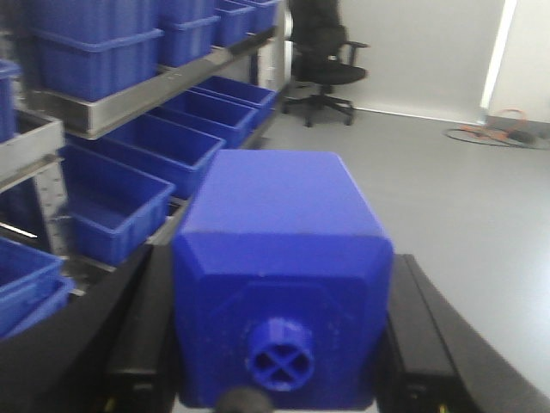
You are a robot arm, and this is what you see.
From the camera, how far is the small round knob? 83 millimeters
